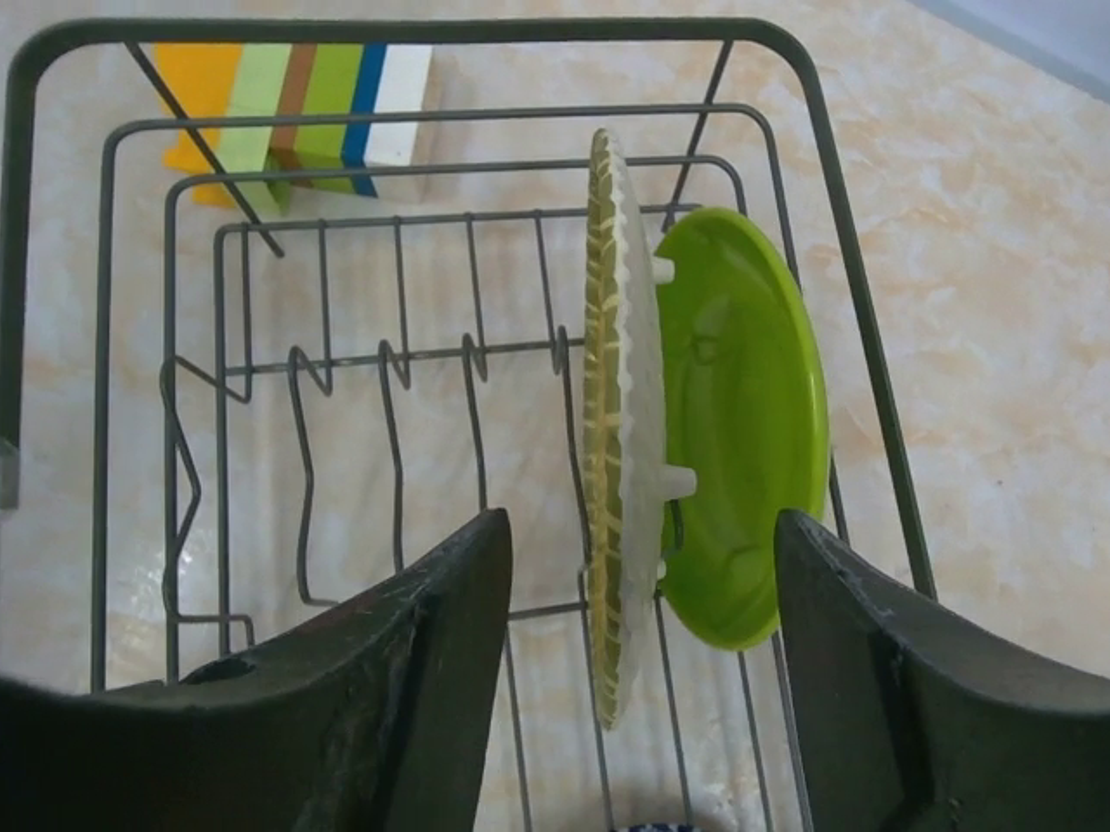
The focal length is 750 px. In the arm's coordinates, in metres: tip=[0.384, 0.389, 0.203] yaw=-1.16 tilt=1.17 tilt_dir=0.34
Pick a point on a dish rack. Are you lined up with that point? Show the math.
Dish rack: at (212, 571)
Going straight down, the gripper lands at: (644, 524)
Offset right in the image ≈ -0.148 m
Offset up in the image ≈ 0.004 m
Image right, in the arm's axes = (cos(yaw), sin(yaw)) = (cos(-1.16), sin(-1.16)) = (0.399, -0.917)
Image up, in the arm's axes = (-sin(yaw), cos(yaw)) = (0.917, 0.399)
Move = offset right × image right + offset up × image up = -0.148 × (0.399, -0.917) + 0.004 × (0.917, 0.399) = (-0.055, 0.137) m
Goal = tip + move = (0.384, 0.389) + (-0.055, 0.137) = (0.329, 0.526) m
Length of the move = √((-0.055)² + 0.137²) = 0.148 m
Lined up (within 0.02 m)? 0.148 ≥ 0.02, so no
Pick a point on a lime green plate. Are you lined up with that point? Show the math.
Lime green plate: at (743, 368)
Going straight down, the gripper lands at: (644, 524)
Offset right in the image ≈ 0.041 m
Offset up in the image ≈ 0.063 m
Image right, in the arm's axes = (cos(yaw), sin(yaw)) = (cos(-1.16), sin(-1.16)) = (0.399, -0.917)
Image up, in the arm's axes = (-sin(yaw), cos(yaw)) = (0.917, 0.399)
Move = offset right × image right + offset up × image up = 0.041 × (0.399, -0.917) + 0.063 × (0.917, 0.399) = (0.074, -0.012) m
Goal = tip + move = (0.384, 0.389) + (0.074, -0.012) = (0.458, 0.377) m
Length of the move = √(0.074² + (-0.012)²) = 0.075 m
Lined up (within 0.02 m)? 0.075 ≥ 0.02, so no
